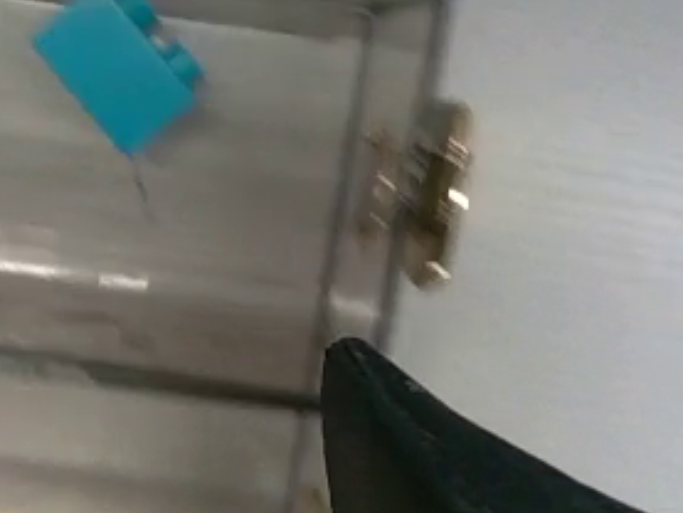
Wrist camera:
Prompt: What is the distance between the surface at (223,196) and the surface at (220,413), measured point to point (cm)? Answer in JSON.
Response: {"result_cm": 5.4}

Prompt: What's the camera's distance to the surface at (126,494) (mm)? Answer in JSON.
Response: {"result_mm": 241}

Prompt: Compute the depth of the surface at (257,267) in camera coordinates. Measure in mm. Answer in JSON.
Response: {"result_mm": 235}

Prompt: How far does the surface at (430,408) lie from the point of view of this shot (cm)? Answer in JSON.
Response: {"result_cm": 11.6}

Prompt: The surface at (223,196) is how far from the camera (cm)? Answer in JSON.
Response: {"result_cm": 23.1}

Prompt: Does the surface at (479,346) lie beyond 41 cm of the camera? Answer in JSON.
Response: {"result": false}

